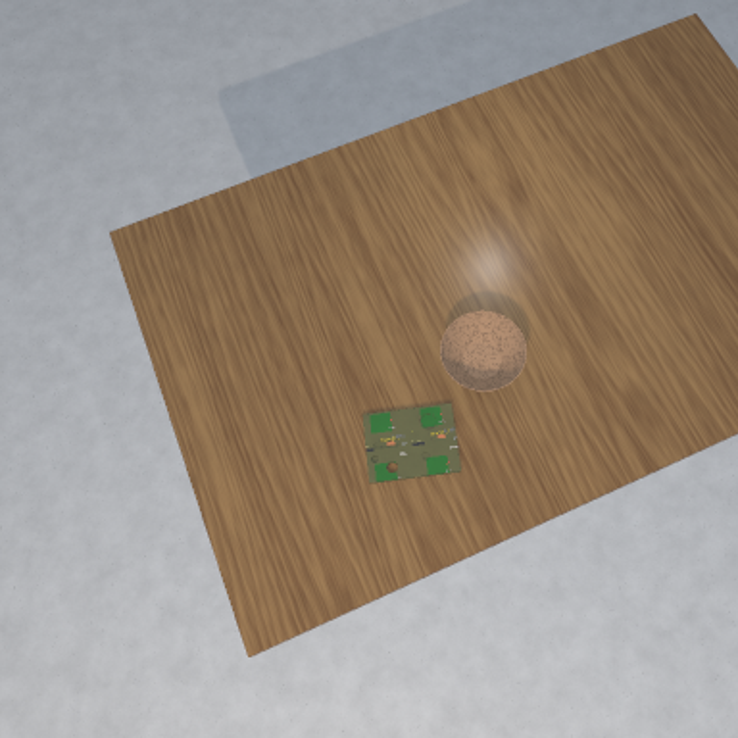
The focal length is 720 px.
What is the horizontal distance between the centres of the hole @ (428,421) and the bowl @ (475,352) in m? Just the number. 0.133
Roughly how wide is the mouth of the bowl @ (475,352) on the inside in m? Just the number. 0.131
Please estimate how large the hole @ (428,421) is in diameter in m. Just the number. 0.026
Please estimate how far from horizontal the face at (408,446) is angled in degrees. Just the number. 1
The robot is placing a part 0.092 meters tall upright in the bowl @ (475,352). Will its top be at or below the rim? no
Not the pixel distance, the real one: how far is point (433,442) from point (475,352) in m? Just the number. 0.165
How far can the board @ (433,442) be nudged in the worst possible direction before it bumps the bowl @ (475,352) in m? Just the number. 0.037
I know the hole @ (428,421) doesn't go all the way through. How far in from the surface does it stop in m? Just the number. 0.003
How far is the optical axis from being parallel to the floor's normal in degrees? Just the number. 21
